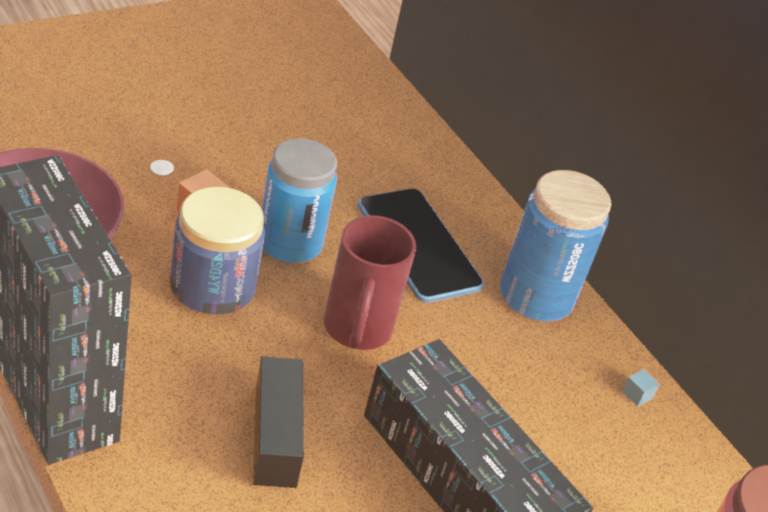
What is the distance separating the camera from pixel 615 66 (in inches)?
56.82

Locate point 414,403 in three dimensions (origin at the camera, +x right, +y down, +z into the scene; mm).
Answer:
(25, 123, 1073)

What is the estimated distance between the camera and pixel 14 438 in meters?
2.047

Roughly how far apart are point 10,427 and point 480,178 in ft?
3.334

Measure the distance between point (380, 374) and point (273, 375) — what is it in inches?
3.61

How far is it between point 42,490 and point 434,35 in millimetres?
923

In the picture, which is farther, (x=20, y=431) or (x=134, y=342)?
(x=134, y=342)

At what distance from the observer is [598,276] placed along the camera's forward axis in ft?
5.113

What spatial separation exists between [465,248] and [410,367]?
261 millimetres

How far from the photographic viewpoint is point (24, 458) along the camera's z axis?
6.642ft

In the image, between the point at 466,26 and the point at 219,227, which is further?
the point at 466,26

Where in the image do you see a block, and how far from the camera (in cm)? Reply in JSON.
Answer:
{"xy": [278, 422], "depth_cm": 106.4}

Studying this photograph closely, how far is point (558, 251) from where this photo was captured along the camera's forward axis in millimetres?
1205

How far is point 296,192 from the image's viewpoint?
120.4 cm

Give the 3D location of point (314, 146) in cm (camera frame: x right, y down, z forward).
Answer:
(-6.7, -10.5, 123.0)

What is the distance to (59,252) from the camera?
94.6 cm

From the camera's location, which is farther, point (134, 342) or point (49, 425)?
point (134, 342)

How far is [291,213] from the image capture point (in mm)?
1219
